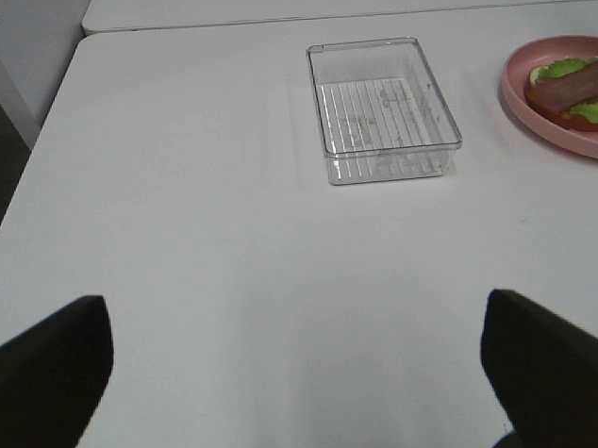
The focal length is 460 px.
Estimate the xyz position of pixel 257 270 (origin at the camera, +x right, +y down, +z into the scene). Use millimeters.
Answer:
(-37, 41, 420)

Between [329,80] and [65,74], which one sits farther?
[65,74]

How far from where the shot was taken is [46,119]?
555 millimetres

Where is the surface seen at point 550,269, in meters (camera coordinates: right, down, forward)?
(0.219, 0.039, 0.414)

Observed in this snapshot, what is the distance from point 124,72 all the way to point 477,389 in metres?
0.548

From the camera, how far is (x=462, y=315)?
0.389 meters

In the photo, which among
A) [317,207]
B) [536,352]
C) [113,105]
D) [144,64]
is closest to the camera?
[536,352]

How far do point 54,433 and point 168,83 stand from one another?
1.822 ft

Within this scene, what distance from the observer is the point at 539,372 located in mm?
99

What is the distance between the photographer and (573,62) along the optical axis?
543 mm

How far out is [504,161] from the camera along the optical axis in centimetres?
49.5

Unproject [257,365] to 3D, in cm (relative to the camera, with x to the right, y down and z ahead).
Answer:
(-3.3, 10.9, 36.7)

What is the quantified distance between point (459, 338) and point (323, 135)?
0.798ft

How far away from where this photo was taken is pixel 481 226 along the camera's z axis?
0.444 meters

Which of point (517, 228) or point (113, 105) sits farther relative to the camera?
point (113, 105)

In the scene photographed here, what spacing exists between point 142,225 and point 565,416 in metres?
0.416

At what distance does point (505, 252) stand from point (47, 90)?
56.5 centimetres

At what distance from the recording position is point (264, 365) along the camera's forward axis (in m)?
0.367

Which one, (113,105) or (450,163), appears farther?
(113,105)

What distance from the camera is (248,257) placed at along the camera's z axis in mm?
428

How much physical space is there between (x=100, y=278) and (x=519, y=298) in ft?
1.256

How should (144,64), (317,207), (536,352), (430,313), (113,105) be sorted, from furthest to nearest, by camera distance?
(144,64), (113,105), (317,207), (430,313), (536,352)

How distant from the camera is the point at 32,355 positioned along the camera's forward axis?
0.291ft
